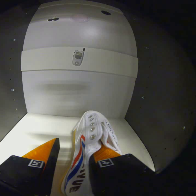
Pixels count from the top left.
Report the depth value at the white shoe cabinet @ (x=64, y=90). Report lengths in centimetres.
Maybe 22.2 cm.
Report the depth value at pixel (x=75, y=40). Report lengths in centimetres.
Maybe 18.1 cm.
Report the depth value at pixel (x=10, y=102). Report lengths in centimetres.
Maybe 14.0 cm.
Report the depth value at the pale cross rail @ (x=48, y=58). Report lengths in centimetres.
Maybe 18.2 cm.
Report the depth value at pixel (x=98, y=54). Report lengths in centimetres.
Maybe 20.3 cm.
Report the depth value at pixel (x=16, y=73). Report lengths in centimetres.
Maybe 15.3 cm.
